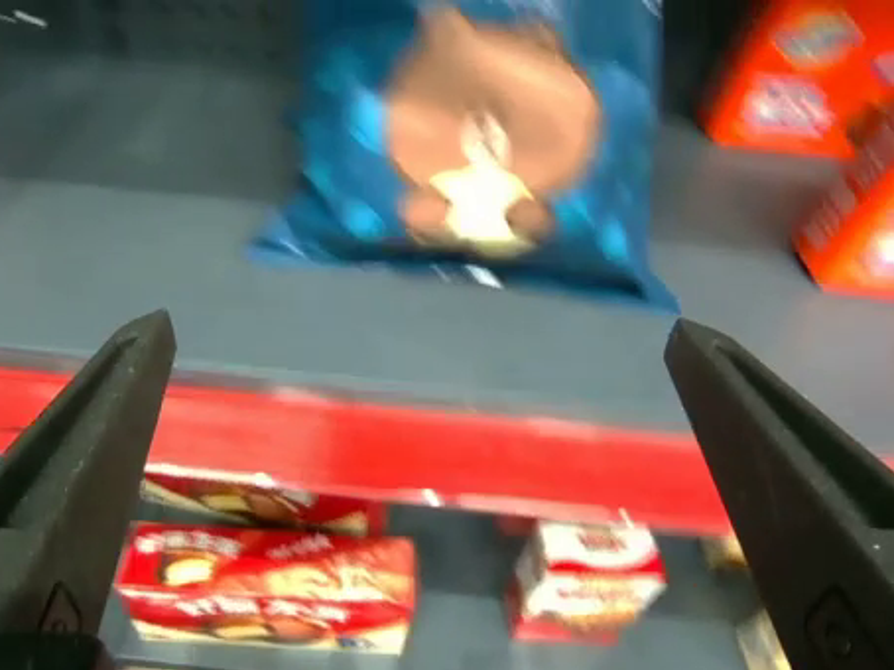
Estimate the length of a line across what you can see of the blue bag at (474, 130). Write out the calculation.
Physical size ≈ 16.4 cm
Edges: (301, 109), (650, 153)
Apparent size = √((650 − 301)² + (153 − 109)²) = 352 px
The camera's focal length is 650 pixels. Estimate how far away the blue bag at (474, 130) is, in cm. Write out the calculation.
Distance from the camera = focal length × physical size ÷ apparent size = 650 × 16.4 ÷ 352 = 30.3 cm
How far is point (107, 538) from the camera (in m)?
0.093
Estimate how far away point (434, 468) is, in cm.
27.3
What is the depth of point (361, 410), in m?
0.262
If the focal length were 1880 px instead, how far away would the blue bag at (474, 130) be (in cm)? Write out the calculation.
Distance from the camera = focal length × physical size ÷ apparent size = 1880 × 16.4 ÷ 352 = 87.6 cm
